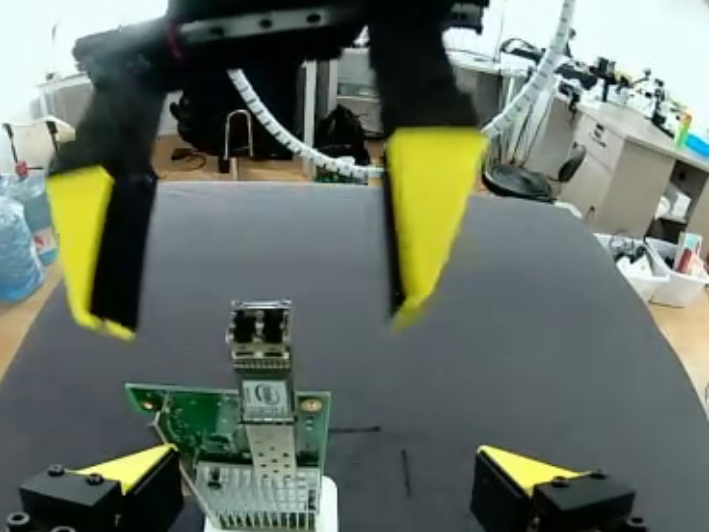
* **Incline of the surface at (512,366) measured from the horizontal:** 0 degrees
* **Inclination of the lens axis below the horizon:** 37 degrees
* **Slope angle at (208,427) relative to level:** 86 degrees
